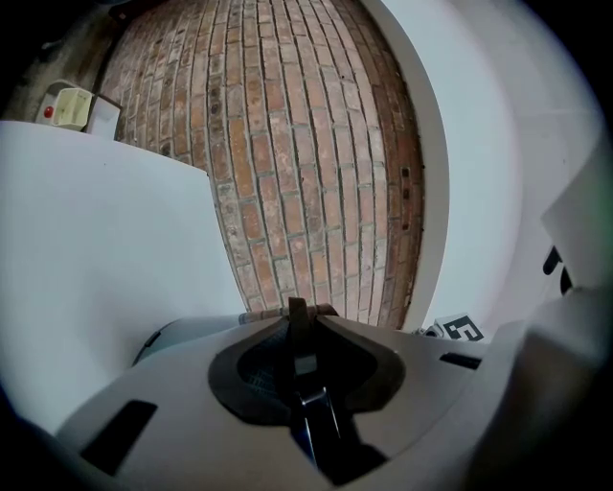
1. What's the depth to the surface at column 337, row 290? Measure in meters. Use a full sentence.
In this image, the depth of the surface at column 337, row 290 is roughly 0.492 meters.
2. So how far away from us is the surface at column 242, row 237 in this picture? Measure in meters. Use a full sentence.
The estimated depth of the surface at column 242, row 237 from the camera is 0.390 meters.
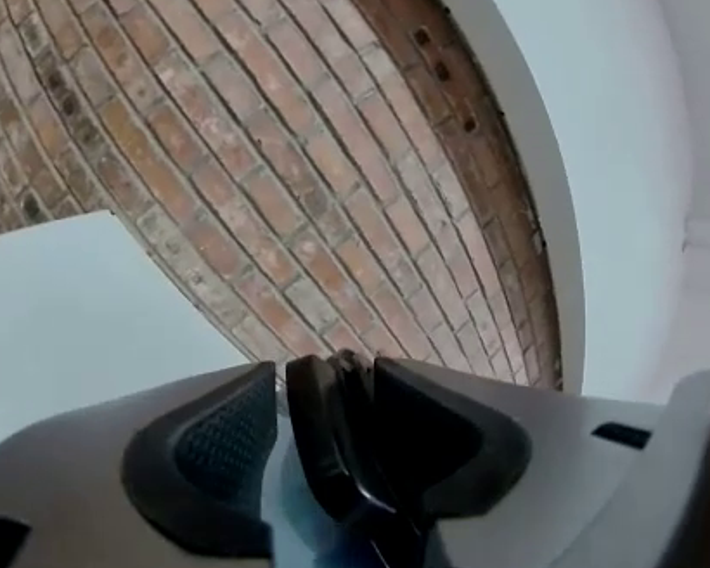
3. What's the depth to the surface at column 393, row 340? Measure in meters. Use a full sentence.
In this image, the depth of the surface at column 393, row 340 is roughly 0.562 meters.
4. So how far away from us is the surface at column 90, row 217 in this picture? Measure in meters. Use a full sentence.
The estimated depth of the surface at column 90, row 217 from the camera is 0.244 meters.
